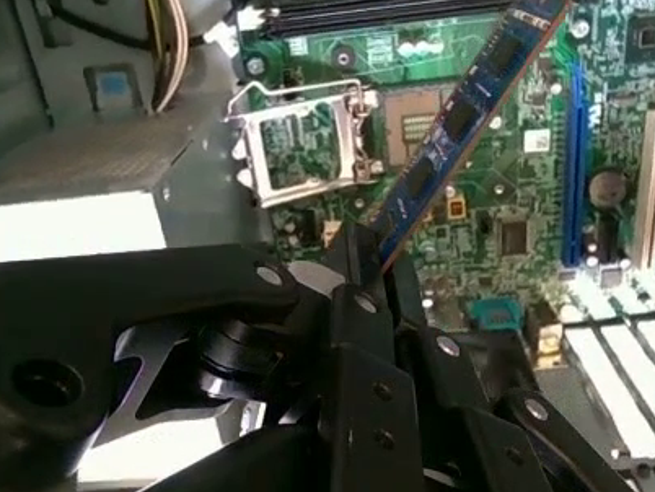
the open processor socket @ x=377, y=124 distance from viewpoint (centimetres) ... 33.2
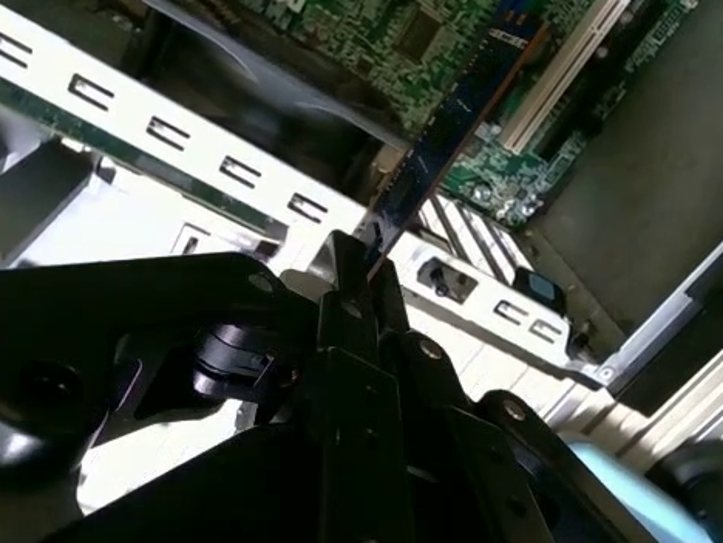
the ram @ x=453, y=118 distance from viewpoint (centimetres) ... 14.5
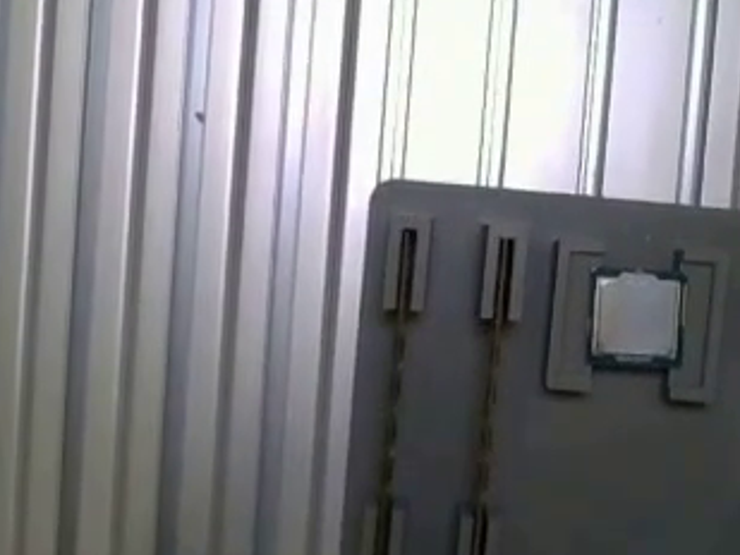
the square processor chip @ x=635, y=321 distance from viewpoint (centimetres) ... 35.3
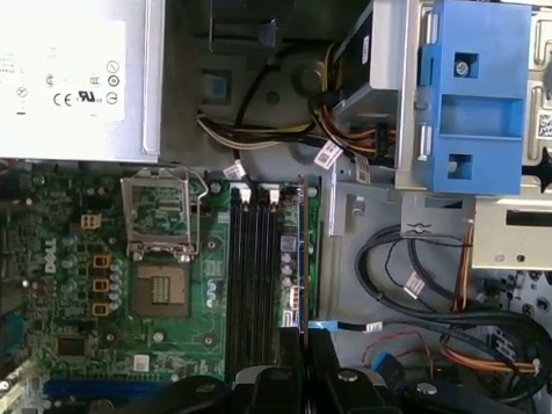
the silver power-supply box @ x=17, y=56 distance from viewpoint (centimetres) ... 19.6
